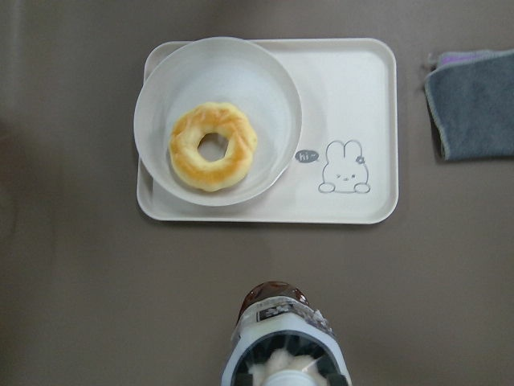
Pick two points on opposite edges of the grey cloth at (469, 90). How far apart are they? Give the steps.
Real size ≈ 12.8 cm
Edge pixels: (468, 52), (471, 159)
Size in the image = √((471 − 468)² + (159 − 52)²) = 107 px
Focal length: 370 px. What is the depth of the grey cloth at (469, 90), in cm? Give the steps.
Depth = focal length × real size / size in the image = 370 × 12.8 / 107 = 44.3 cm
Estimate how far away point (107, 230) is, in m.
0.455
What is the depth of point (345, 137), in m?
0.447
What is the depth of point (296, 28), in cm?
46.6
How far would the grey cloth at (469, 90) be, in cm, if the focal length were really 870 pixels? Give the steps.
Depth = focal length × real size / size in the image = 870 × 12.8 / 107 = 104.1 cm
